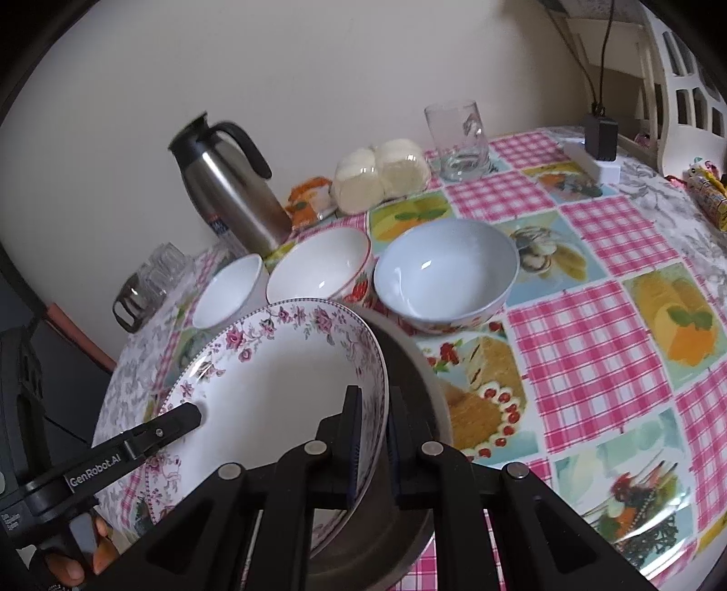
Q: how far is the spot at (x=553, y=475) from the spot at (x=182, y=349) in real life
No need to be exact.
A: approximately 20 in
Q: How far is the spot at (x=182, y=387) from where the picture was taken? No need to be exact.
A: approximately 7 in
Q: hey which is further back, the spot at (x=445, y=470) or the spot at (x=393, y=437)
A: the spot at (x=393, y=437)
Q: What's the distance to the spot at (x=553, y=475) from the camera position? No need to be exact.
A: approximately 5 in
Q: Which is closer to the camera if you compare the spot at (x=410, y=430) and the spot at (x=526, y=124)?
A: the spot at (x=410, y=430)
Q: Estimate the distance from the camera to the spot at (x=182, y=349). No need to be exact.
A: approximately 15 in
